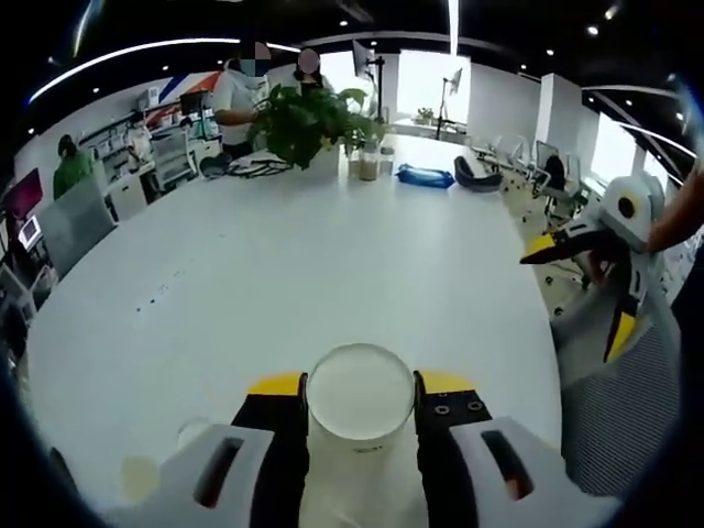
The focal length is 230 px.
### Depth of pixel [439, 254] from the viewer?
Looks like 38.0 cm.

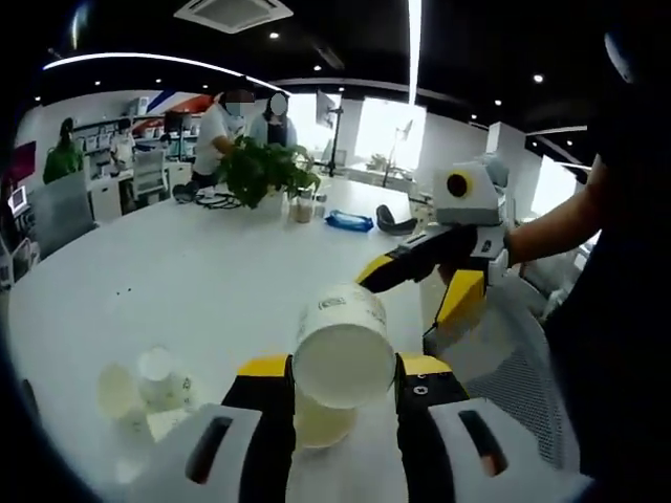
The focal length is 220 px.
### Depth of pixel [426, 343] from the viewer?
Looks like 36.6 cm.

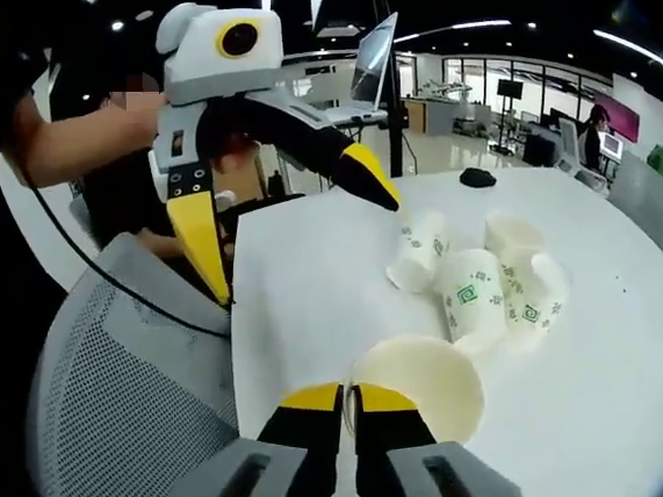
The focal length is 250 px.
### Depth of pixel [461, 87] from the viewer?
Looks like 352.2 cm.

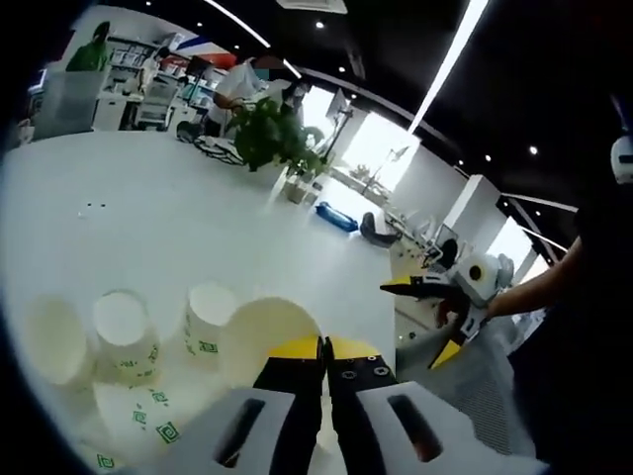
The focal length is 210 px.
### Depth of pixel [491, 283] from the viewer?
Looks like 22.8 cm.

